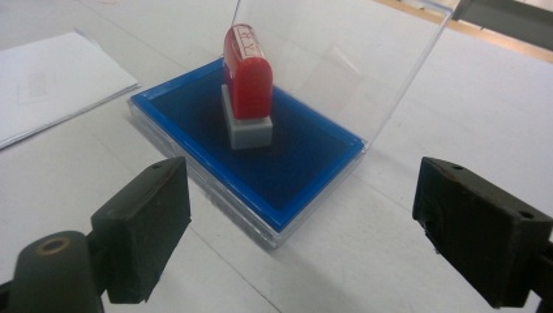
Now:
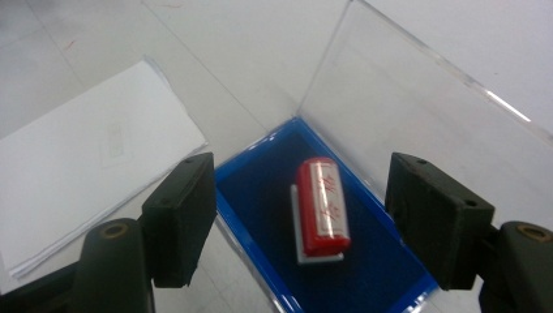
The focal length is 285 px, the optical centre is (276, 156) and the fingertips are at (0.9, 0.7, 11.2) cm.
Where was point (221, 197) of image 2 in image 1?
[152, 108]
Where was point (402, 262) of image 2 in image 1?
[326, 140]
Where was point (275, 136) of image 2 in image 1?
[203, 69]
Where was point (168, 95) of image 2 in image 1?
[99, 53]
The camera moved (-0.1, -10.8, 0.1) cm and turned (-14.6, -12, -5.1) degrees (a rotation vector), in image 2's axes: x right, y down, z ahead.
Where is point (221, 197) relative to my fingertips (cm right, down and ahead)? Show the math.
Same point in image 1: (152, 108)
Lens distortion: small
Without the rotation = (152, 108) rotated by (14.6, 12, 5.1) degrees = (219, 25)
Shift in y = 25 − 197 = -172 px
Pixels from centre = 25 − 156 = -131 px
Depth = (focal length × move down − pixels from centre × move ahead) / shift = (285 × (-10.8) − (-131) × 0.1) / (-172) = (-3078 − (-13.1)) / (-172) = -3064.9 / (-172) = 17.8 cm
Right of the camera = (x − centre x) × depth / focal length = (221 − 276) × 17.8 / 285 = -3.4 cm
Down from the camera = (y − centre y) × depth / focal length = (197 − 156) × 17.8 / 285 = 2.6 cm
From the fingertips = (right, down, depth) − fingertips = (-3.4, 2.6, 17.8) − (0.9, 0.7, 11.2) = (-4.3, 1.9, 6.6) cm
Would the fingertips close on that exact spot? no
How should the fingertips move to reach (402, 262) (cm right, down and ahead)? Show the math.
Same point in image 1: (326, 140)
Lens distortion: small
Without the rotation = (326, 140) rotated by (14.6, 12, 5.1) degrees = (400, 69)
Shift in y = 69 − 262 = -193 px
Pixels from centre = 69 − 156 = -87 px
Depth = (focal length × move down − pixels from centre × move ahead) / shift = (285 × (-10.8) − (-87) × 0.1) / (-193) = (-3078 − (-8.7)) / (-193) = -3069.3 / (-193) = 15.9 cm
Right of the camera = (x − centre x) × depth / focal length = (402 − 276) × 15.9 / 285 = 7.0 cm
Down from the camera = (y − centre y) × depth / focal length = (262 − 156) × 15.9 / 285 = 5.9 cm
From the fingertips = (right, down, depth) − fingertips = (7.0, 5.9, 15.9) − (0.9, 0.7, 11.2) = (6.1, 5.2, 4.7) cm
Would the fingertips close on that exact spot? no
